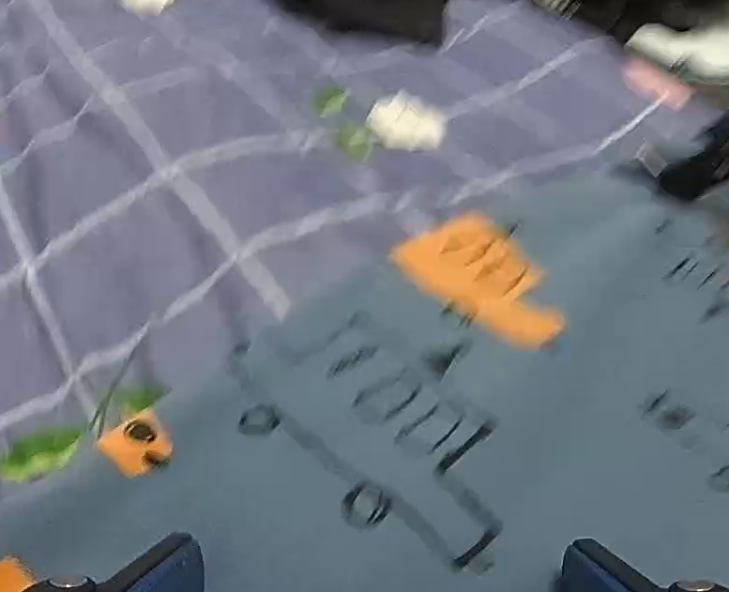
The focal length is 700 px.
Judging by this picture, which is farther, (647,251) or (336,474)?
(647,251)

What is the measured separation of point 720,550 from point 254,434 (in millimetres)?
137

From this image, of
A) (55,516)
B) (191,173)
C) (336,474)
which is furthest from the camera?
(191,173)

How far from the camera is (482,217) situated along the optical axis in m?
0.284

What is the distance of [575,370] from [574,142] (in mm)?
183

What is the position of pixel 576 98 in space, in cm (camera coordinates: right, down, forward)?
(12.4, -12.0, 39.5)

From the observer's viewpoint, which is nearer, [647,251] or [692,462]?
[692,462]

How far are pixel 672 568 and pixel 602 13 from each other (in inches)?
24.37

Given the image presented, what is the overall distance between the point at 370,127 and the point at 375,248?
113 mm

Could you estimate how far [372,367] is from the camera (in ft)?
0.684

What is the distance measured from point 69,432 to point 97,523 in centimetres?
4.1

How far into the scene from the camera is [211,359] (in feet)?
0.694

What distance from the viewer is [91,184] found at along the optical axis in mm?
280

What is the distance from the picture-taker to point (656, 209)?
0.315m

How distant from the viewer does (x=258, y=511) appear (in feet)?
0.556

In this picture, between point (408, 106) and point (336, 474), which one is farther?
point (408, 106)

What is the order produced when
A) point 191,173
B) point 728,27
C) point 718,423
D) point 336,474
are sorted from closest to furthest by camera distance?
point 336,474, point 718,423, point 191,173, point 728,27

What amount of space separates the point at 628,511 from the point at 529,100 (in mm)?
276

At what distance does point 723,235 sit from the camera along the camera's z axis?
0.308 meters

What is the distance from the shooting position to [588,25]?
0.644 m

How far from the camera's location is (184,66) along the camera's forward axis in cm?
36.6

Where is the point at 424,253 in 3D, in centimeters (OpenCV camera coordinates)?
(2.2, -1.5, 25.4)

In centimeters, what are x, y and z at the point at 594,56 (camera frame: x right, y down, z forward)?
(15.0, -16.2, 43.2)
